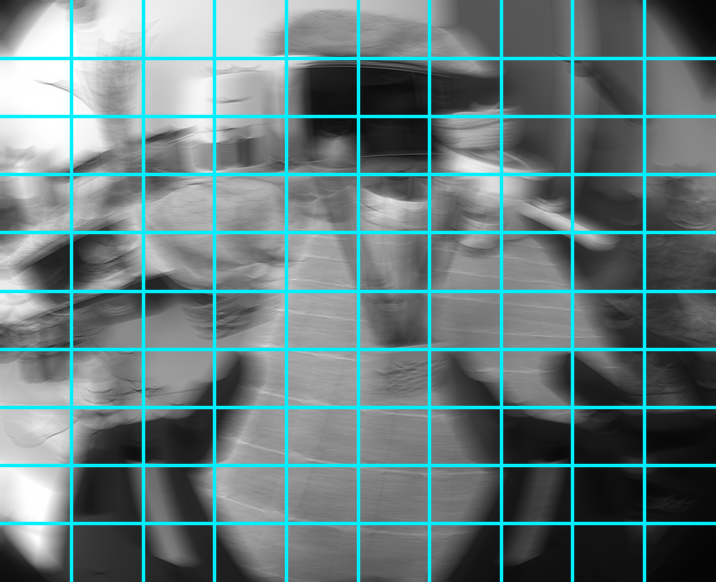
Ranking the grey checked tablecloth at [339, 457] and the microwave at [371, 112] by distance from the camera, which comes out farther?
the microwave
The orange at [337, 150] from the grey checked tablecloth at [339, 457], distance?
20.7 in
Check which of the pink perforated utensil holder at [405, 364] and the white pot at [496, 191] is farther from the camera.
the white pot
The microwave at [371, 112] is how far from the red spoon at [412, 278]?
21.1 in
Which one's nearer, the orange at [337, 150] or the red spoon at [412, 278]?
the red spoon
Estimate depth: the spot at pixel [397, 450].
9.7 in
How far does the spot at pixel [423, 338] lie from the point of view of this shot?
11.0 in
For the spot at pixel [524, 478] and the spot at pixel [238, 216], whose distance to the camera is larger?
the spot at pixel [238, 216]
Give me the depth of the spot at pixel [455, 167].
20.6 in
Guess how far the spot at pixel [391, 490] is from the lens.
8.3 in
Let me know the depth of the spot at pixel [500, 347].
13.5 in
